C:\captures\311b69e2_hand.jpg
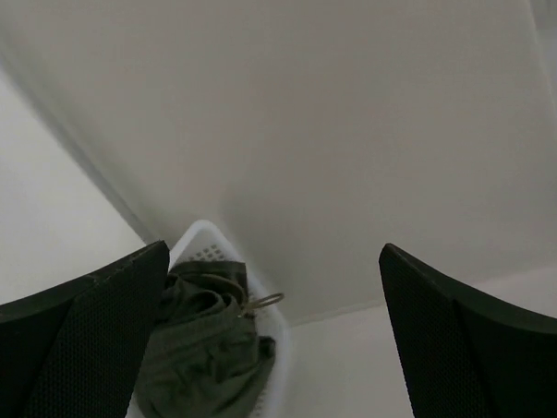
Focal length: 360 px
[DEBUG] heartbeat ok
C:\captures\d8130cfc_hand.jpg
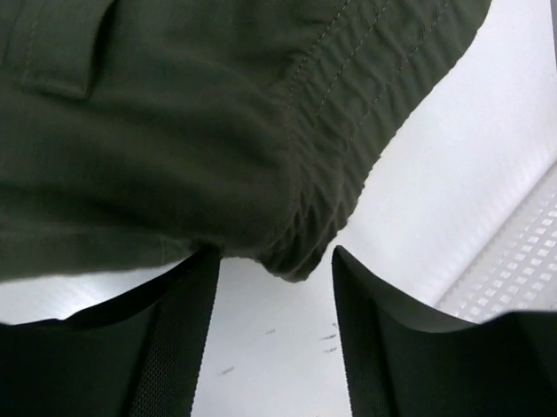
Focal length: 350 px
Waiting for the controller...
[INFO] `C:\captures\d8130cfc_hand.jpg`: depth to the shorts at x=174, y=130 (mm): 139
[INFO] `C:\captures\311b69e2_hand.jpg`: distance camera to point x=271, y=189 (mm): 499
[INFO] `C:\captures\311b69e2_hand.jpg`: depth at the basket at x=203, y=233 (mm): 520
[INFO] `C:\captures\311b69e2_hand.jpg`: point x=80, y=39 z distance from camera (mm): 455
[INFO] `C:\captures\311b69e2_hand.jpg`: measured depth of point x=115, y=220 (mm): 518
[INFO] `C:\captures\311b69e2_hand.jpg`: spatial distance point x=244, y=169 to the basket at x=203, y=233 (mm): 108
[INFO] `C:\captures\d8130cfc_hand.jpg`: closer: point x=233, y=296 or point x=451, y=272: point x=233, y=296
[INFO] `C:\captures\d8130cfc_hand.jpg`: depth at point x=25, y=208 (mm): 135
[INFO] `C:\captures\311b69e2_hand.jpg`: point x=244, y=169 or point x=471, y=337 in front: point x=471, y=337
